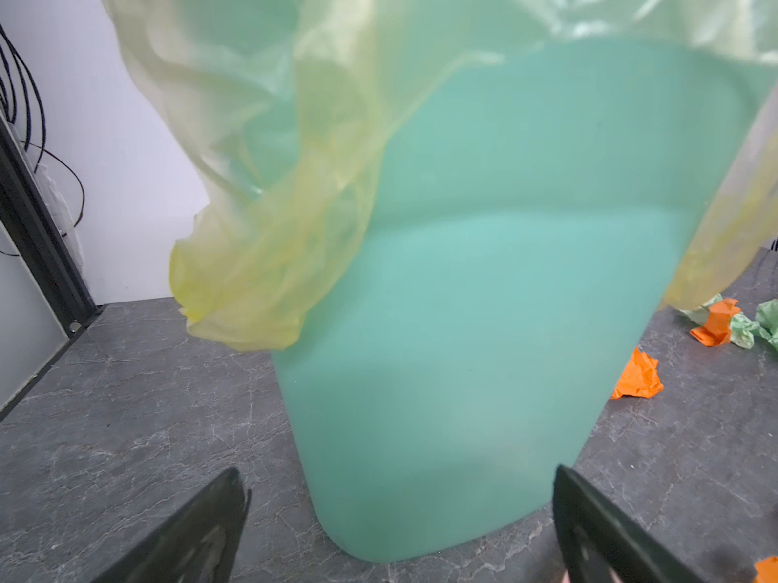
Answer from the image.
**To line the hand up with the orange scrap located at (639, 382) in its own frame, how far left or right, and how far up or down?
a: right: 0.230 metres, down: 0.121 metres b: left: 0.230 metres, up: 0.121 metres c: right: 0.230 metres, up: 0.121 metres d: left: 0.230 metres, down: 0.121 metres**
a: right: 0.230 metres, down: 0.121 metres

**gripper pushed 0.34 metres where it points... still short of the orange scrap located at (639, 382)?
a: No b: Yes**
a: No

